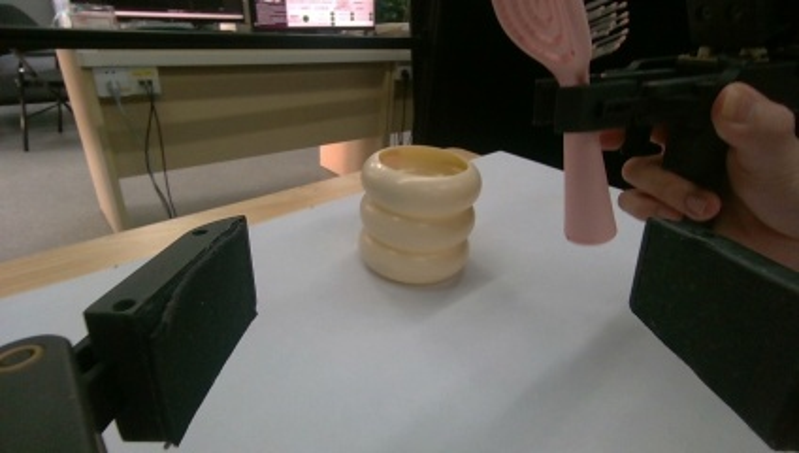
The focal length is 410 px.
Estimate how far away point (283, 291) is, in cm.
34.0
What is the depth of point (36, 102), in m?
2.518
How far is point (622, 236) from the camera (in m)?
0.469
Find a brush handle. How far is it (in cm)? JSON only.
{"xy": [588, 223], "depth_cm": 24.1}
